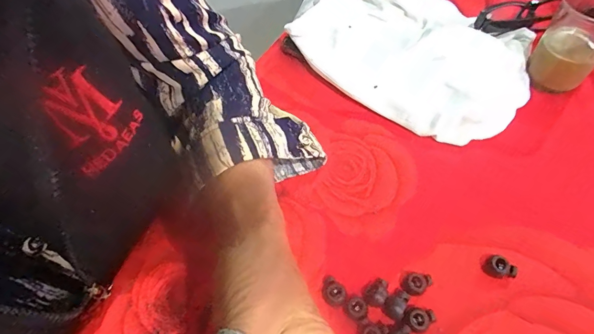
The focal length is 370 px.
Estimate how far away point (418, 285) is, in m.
0.252
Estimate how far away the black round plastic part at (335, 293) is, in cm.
25.8
